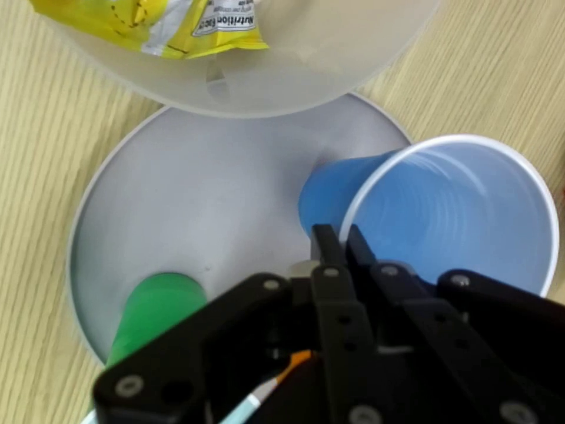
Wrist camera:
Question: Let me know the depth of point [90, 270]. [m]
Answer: 0.278

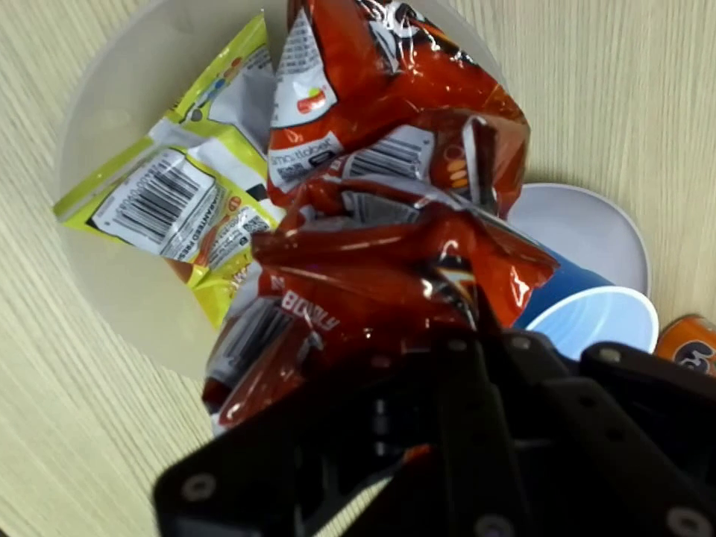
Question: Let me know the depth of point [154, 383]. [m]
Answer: 0.368

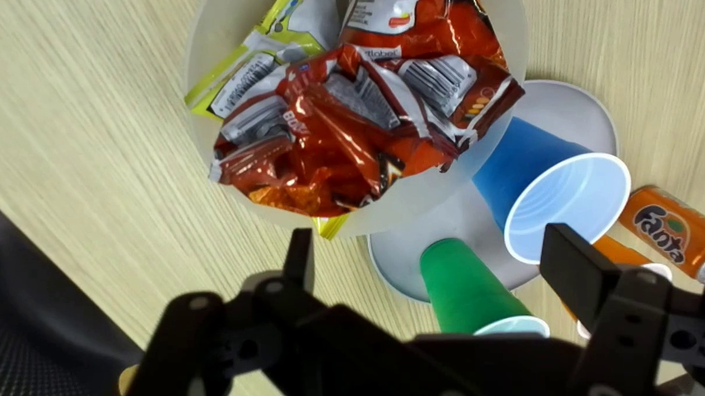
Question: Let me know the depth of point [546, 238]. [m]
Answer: 0.158

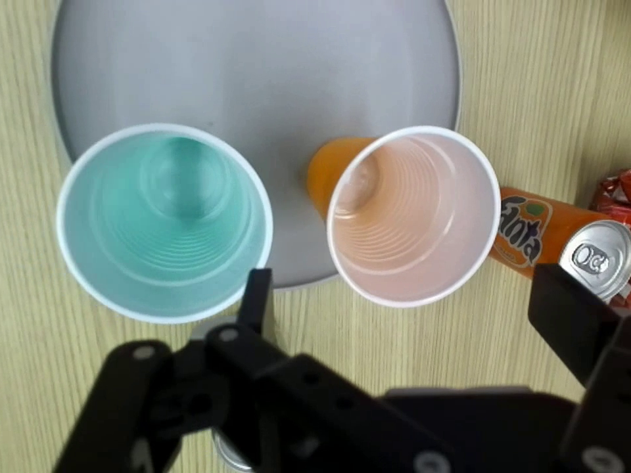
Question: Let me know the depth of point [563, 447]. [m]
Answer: 0.075

